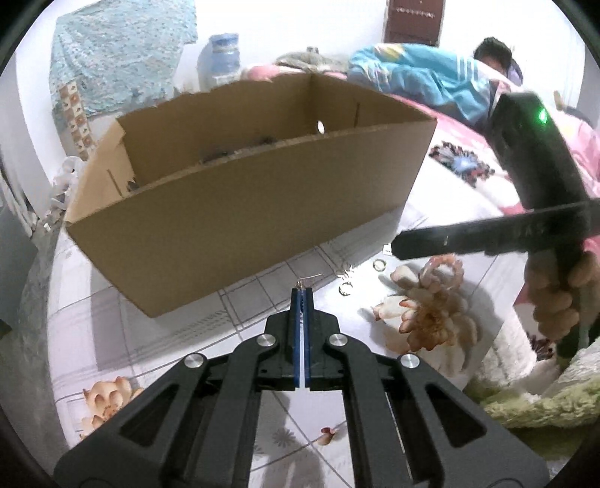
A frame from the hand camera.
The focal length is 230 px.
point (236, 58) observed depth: 1.42m
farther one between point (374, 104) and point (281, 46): point (281, 46)
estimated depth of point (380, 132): 0.14m
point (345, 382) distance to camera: 0.06m
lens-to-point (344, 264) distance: 0.20m
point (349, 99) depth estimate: 0.26m
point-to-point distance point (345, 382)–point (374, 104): 0.27m
